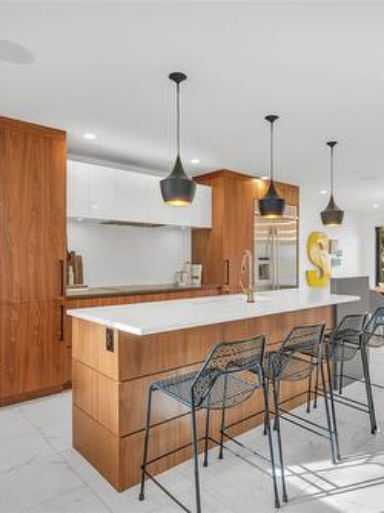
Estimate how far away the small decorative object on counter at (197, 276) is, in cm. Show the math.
Edge pixels: (196, 263), (196, 286)
Real size ~ 33.0 cm
Size in pixels = 286 - 263 = 23 px
Focal length ~ 380 px
Distance from the camera = focal length * real size / size in pixels = 380 * 33.0 / 23 = 545.2 cm
